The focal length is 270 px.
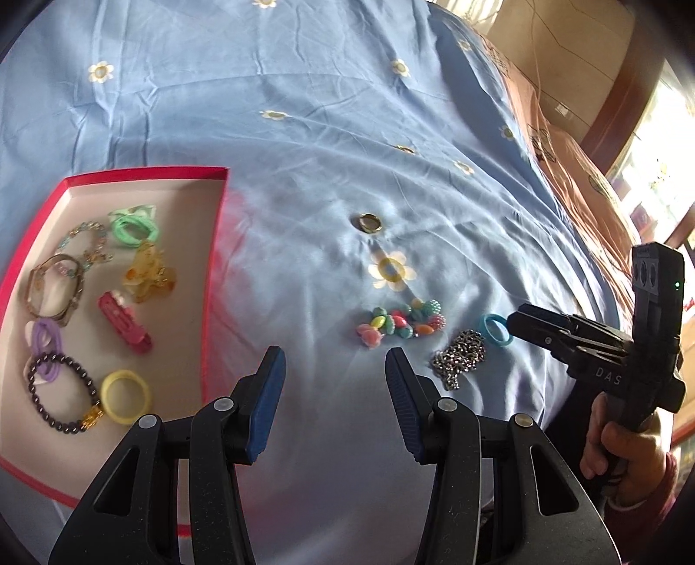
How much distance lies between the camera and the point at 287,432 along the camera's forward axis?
0.136 meters

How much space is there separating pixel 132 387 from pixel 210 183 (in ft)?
0.650

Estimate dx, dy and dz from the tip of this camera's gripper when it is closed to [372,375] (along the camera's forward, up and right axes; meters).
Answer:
(0.034, -0.023, 0.024)

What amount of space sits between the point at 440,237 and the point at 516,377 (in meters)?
0.165

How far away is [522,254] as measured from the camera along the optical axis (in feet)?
0.962

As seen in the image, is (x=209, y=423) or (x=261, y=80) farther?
(x=261, y=80)

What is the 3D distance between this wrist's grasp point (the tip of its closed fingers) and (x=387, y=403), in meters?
0.056

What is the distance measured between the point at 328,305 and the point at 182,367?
0.362 ft

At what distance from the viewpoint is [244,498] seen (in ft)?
0.354

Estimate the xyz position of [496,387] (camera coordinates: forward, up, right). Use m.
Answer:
(0.172, -0.079, 0.127)

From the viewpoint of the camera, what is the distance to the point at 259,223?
0.754 feet

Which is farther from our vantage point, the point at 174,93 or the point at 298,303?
the point at 174,93

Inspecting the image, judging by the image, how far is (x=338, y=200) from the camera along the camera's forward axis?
0.268m

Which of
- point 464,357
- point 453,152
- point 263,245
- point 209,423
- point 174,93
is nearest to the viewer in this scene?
point 209,423

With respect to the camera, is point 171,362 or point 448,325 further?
point 448,325

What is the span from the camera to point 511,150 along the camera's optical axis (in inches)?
19.79

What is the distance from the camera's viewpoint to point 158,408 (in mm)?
124

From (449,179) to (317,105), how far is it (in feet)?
0.819

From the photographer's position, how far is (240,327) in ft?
0.553

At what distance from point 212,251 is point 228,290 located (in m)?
0.031

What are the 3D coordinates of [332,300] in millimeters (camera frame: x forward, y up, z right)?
(197, -11, -1)

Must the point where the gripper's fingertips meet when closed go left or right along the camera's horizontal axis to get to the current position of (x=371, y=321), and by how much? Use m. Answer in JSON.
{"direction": "right", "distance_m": 0.027}

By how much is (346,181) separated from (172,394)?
0.265m

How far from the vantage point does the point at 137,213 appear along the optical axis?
0.595ft

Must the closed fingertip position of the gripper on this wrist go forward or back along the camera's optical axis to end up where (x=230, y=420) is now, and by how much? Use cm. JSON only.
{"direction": "back", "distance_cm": 6.1}

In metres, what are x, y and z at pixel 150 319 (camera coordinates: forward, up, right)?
(0.154, -0.024, -0.129)

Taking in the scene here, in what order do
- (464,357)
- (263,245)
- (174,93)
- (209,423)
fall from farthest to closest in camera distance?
(174,93) > (263,245) > (464,357) > (209,423)
